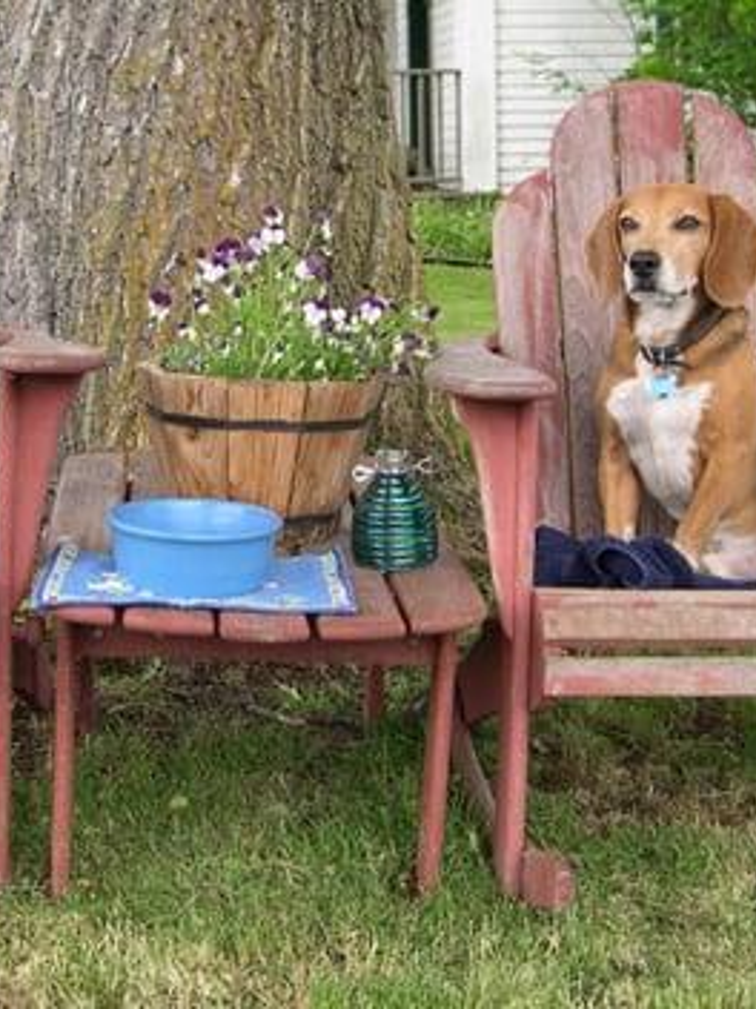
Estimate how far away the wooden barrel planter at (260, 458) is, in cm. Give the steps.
Opposite edges: (140, 381), (382, 398)
Real span: about 37.7 cm
Span in pixels = sqrt((382 - 140)^2 + (398 - 381)^2) = 243 px
Focal length: about 1820 px
Depth = focal length * real span / span in pixels = 1820 * 37.7 / 243 = 282.4 cm
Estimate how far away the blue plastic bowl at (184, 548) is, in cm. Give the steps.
Opposite edges: (110, 548), (276, 548)
Real span: about 23.7 cm
Span in pixels = 276 - 110 = 166 px
Depth = focal length * real span / span in pixels = 1820 * 23.7 / 166 = 259.8 cm
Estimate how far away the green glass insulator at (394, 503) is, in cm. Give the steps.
Opposite edges: (391, 449), (391, 572)
Real span: about 19.5 cm
Span in pixels = 572 - 449 = 123 px
Depth = focal length * real span / span in pixels = 1820 * 19.5 / 123 = 288.5 cm
